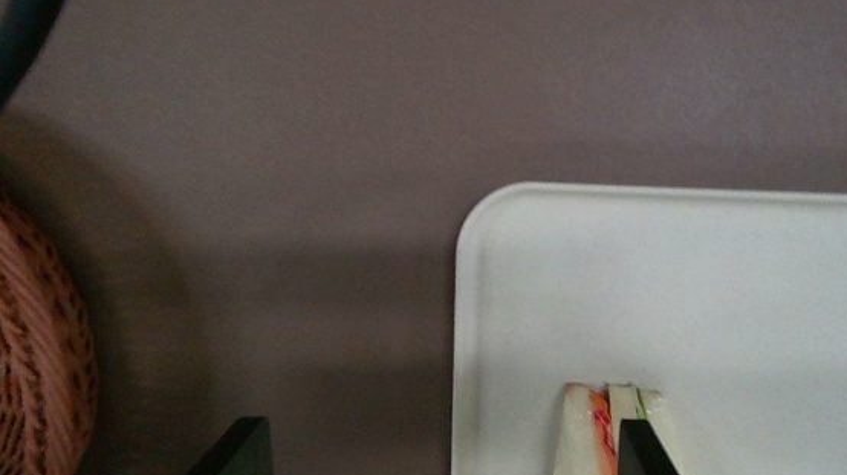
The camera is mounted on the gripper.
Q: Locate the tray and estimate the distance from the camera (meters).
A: (766, 307), 0.272 m
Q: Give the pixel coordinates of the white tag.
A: not in view
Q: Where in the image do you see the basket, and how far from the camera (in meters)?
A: (38, 365), 0.246 m
